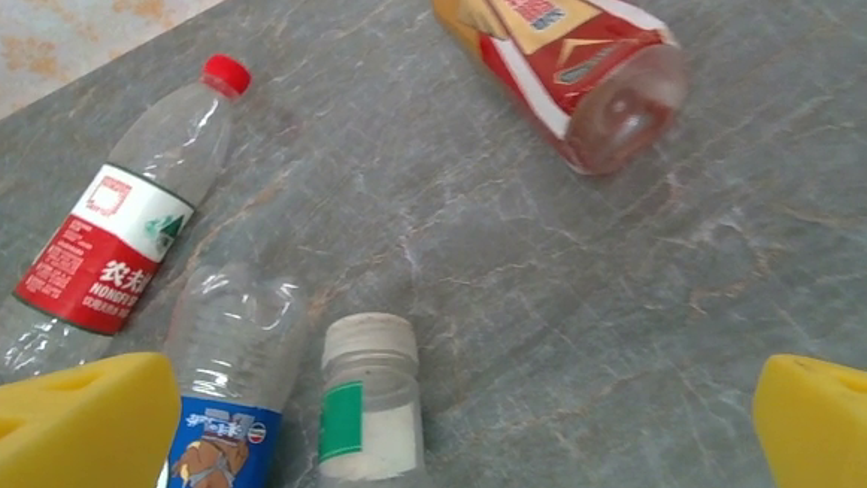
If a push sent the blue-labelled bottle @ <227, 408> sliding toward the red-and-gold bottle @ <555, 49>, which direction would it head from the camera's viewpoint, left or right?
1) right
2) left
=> 1)
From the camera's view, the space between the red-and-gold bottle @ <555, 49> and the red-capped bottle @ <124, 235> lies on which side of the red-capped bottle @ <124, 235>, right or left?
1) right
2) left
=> 1)
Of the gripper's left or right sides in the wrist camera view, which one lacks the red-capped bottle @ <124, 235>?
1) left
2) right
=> 2)
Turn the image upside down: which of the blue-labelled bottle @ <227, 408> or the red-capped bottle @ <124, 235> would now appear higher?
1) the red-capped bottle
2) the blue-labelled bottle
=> 2)
